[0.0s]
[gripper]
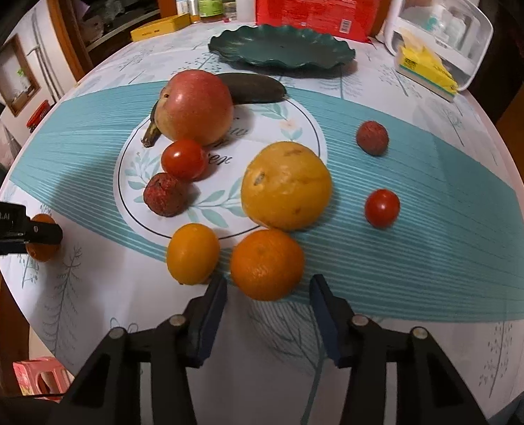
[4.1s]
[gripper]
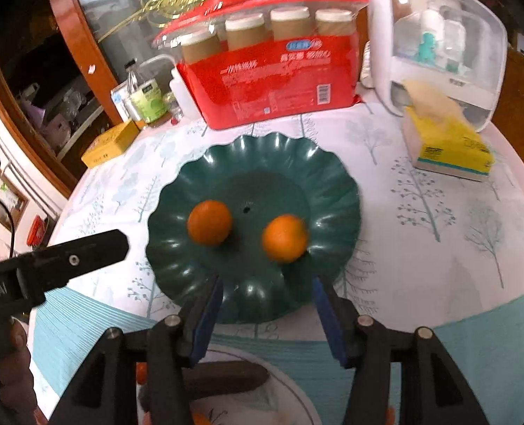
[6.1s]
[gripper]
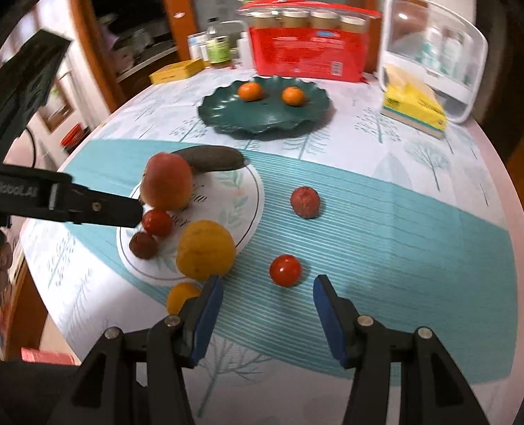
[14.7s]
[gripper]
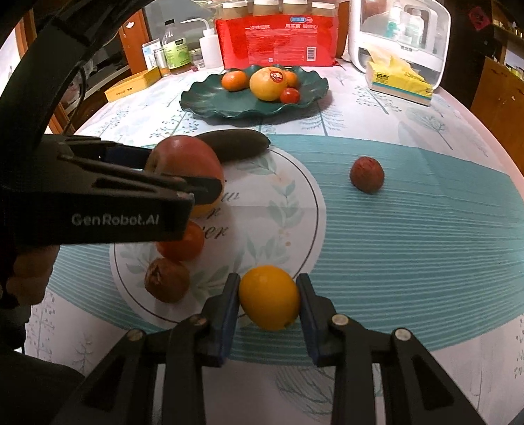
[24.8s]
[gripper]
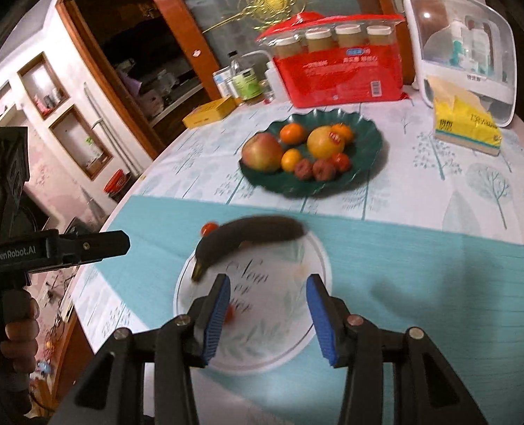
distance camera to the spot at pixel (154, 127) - 131.5 cm
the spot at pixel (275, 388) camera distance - 14.9 cm
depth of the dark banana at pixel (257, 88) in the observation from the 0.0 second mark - 19.7 cm
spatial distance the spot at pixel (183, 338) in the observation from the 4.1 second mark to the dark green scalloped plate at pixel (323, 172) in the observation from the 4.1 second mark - 22.2 cm
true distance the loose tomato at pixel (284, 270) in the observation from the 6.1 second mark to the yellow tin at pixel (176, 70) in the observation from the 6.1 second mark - 74.9 cm
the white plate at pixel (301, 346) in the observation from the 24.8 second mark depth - 17.0 cm
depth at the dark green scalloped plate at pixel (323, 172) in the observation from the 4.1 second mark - 24.0 cm
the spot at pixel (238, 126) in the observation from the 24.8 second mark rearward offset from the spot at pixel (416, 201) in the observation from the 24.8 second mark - 34.4 cm
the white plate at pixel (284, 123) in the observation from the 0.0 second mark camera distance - 19.7 cm
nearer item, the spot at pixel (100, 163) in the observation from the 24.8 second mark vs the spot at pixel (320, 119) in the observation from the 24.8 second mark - The spot at pixel (320, 119) in the observation from the 24.8 second mark
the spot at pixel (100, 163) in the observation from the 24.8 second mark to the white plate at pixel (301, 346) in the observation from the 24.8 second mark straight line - 190.6 cm
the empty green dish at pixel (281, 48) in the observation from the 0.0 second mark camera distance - 28.8 cm
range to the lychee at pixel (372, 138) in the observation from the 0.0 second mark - 16.3 cm
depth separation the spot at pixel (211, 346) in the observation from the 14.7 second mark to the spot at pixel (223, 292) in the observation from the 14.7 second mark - 3.2 cm
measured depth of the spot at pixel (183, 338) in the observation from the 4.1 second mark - 6.9 cm
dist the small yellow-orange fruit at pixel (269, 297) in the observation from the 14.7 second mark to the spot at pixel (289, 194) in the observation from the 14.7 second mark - 10.9 cm
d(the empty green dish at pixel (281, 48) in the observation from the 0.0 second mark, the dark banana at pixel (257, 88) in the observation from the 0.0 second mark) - 18.4 cm
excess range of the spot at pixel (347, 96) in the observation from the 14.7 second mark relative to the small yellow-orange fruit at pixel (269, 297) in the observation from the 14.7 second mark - 22.0 cm
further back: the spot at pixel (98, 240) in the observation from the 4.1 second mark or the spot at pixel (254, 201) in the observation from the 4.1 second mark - The spot at pixel (254, 201) in the observation from the 4.1 second mark
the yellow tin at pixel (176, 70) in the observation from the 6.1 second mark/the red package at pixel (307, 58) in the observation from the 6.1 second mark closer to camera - The red package
